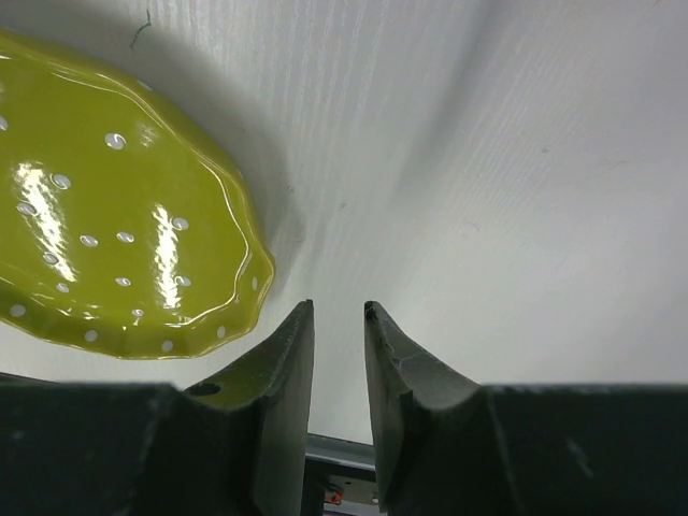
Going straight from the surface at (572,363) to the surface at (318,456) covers 251 mm.
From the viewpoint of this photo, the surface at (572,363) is 268 mm away.
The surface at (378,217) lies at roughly 202 mm from the camera.
